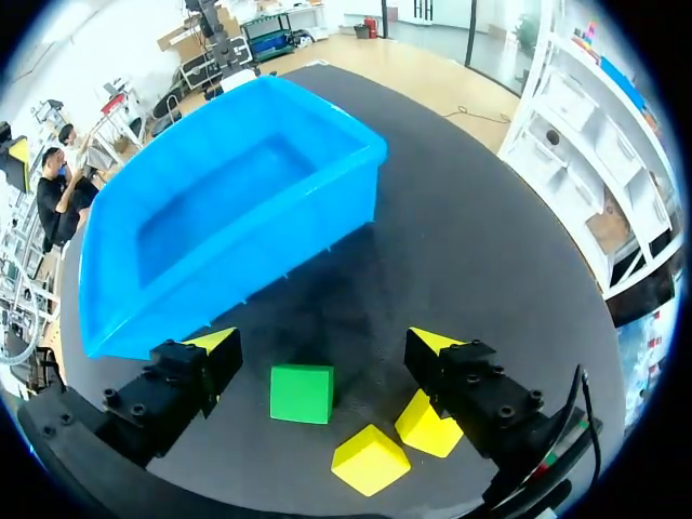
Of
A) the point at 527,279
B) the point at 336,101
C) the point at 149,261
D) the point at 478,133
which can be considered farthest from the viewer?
the point at 478,133

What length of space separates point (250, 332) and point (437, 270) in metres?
0.129

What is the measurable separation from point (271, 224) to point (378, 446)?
11.5 cm

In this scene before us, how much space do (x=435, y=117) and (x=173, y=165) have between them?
0.287 meters

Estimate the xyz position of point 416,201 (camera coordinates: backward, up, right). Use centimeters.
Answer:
(-16.2, 3.8, 6.4)

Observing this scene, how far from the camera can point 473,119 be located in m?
1.210

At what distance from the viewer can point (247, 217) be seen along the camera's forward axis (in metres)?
0.091

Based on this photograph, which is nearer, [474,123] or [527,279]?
[527,279]

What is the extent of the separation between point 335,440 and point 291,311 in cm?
8.8

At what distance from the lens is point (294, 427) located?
0.354ft

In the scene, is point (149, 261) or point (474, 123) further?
point (474, 123)

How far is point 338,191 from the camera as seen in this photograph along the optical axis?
11.0 cm

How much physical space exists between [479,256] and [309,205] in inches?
4.74

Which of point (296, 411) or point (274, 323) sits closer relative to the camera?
point (296, 411)

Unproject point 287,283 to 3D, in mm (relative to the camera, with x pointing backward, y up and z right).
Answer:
(-148, -21, -30)

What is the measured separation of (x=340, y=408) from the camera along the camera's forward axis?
11.1 centimetres

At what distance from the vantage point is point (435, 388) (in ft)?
0.221

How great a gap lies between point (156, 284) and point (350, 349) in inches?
4.38

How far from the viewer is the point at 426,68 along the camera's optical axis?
163.2cm

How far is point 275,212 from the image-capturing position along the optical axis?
9.2cm

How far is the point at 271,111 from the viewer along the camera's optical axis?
196 millimetres

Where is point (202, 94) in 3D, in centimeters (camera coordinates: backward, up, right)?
(-198.4, 195.9, -160.7)

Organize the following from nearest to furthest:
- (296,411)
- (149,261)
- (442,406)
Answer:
(442,406)
(296,411)
(149,261)
